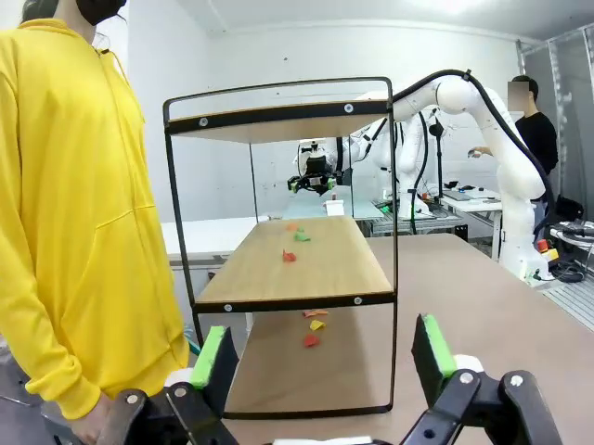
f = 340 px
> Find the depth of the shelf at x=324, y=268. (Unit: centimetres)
39 centimetres from the camera.
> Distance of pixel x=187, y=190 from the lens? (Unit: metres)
I'd say 2.64 metres.
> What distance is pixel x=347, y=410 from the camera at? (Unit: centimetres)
I'd estimate 35 centimetres.
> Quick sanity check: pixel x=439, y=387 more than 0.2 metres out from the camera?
no
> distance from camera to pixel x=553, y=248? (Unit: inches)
Approximately 38 inches.
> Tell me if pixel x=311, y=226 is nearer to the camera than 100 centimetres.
yes
